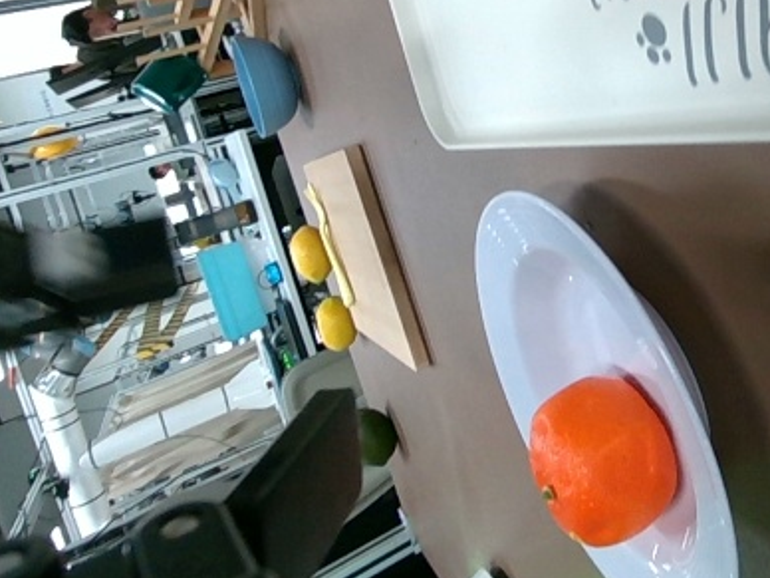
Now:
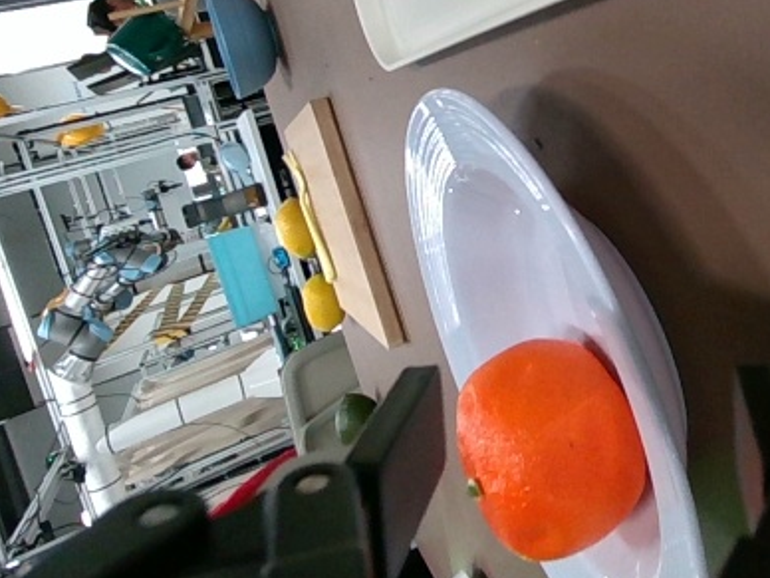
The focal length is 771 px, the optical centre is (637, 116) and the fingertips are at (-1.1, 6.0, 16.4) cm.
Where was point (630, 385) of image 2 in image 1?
[671, 413]
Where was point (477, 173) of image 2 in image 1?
[541, 252]
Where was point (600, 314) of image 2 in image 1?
[640, 359]
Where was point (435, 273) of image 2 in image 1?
[497, 322]
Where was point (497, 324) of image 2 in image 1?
[549, 363]
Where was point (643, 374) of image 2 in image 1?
[684, 405]
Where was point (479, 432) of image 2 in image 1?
[554, 450]
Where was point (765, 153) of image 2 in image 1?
out of view
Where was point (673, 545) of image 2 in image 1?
[708, 532]
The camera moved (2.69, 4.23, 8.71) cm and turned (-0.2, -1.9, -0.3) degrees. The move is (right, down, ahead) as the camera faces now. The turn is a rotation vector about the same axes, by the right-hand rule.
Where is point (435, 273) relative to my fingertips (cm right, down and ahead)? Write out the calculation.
Same point in image 1: (497, 322)
Lens distortion: small
With the camera's turn undone = (497, 322) rotated by (0.2, 1.9, 0.3) degrees = (522, 317)
Parallax in x = 522 − 435 = 87 px
Pixels from centre = 522 − 637 = -115 px
Depth = (focal length × move right − pixels from centre × move ahead) ÷ parallax = (771 × 2.69 − (-115) × 8.71) ÷ 87 = (2073.99 − (-1001.65)) ÷ 87 = 3075.64 ÷ 87 = 35.4 cm
Right of the camera = (x − centre x) × depth ÷ focal length = (435 − 637) × 35.4 ÷ 771 = -9.3 cm
Down from the camera = (y − centre y) × depth ÷ focal length = (273 − 116) × 35.4 ÷ 771 = 7.2 cm
From the fingertips = (right, down, depth) − fingertips = (-9.3, 7.2, 35.4) − (-1.1, 6.0, 16.4) = (-8.2, 1.2, 19.0) cm
If I closed now, would that point be between the fingertips? no
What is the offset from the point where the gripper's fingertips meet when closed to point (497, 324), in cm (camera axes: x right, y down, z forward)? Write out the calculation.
Same point in image 1: (549, 363)
Lens distortion: small
With the camera's turn undone = (549, 363) rotated by (0.2, 1.9, 0.3) degrees = (574, 359)
Parallax in x = 574 − 497 = 77 px
Pixels from centre = 574 − 637 = -63 px
Depth = (focal length × move right − pixels from centre × move ahead) ÷ parallax = (771 × 2.69 − (-63) × 8.71) ÷ 77 = (2073.99 − (-548.73)) ÷ 77 = 2622.72 ÷ 77 = 34.1 cm
Right of the camera = (x − centre x) × depth ÷ focal length = (497 − 637) × 34.1 ÷ 771 = -6.2 cm
Down from the camera = (y − centre y) × depth ÷ focal length = (324 − 116) × 34.1 ÷ 771 = 9.2 cm
From the fingertips = (right, down, depth) − fingertips = (-6.2, 9.2, 34.1) − (-1.1, 6.0, 16.4) = (-5.1, 3.2, 17.7) cm
If I closed now, would that point be between the fingertips? no
